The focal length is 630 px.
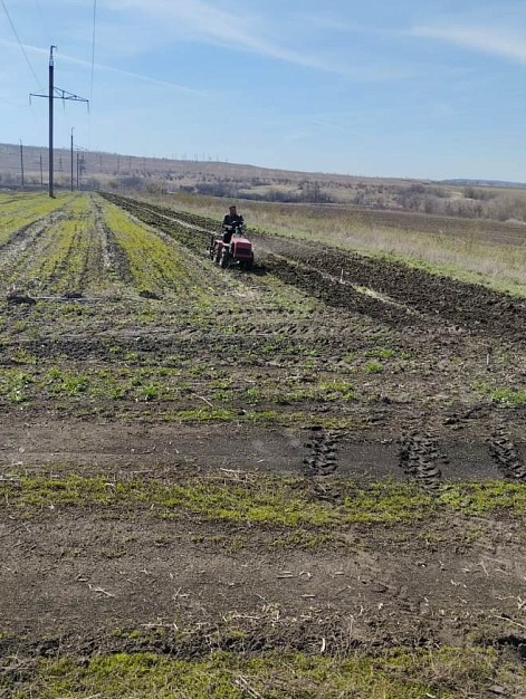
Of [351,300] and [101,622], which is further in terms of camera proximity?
[351,300]

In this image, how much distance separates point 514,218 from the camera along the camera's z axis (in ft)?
241

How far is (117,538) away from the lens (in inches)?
172

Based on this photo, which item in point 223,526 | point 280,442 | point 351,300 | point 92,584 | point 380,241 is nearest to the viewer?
point 92,584

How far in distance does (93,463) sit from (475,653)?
3.39 metres

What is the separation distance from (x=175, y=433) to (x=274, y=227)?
32490mm

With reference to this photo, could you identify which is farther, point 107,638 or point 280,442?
point 280,442

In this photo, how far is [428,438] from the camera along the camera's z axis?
6.45 m

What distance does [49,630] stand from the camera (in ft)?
11.5

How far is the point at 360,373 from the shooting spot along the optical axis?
8.69 m

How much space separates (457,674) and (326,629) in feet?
2.37

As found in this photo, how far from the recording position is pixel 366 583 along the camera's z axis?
4052 millimetres

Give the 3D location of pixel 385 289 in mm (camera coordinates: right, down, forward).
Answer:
(3170, -1545, 16253)

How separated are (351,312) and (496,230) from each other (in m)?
44.6

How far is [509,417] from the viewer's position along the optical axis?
7141 millimetres

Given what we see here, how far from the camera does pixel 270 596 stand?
3858 millimetres

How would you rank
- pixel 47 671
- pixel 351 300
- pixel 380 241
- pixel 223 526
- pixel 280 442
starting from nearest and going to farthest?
1. pixel 47 671
2. pixel 223 526
3. pixel 280 442
4. pixel 351 300
5. pixel 380 241

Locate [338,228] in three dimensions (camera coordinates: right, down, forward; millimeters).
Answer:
(4333, -6923, 35879)

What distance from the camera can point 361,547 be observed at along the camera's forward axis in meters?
4.45

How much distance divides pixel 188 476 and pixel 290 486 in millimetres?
872

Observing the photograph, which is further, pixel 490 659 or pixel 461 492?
pixel 461 492

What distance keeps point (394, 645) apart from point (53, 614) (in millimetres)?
1932

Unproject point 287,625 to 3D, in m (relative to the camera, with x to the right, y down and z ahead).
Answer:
(0.14, 1.57, 3.61)
